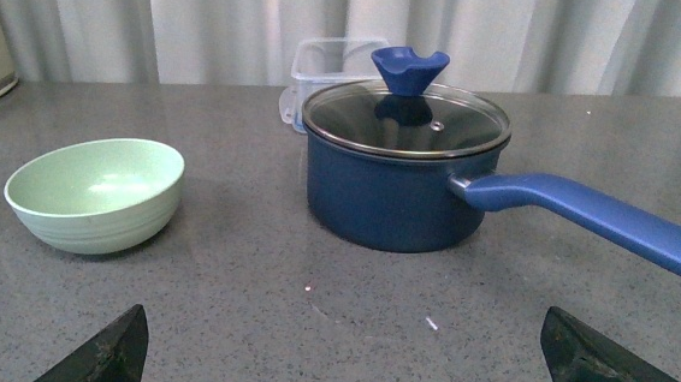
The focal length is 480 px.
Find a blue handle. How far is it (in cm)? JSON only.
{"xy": [407, 72], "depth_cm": 36.6}
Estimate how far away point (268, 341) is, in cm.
30.1
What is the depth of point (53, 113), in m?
0.67
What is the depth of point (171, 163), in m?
0.41
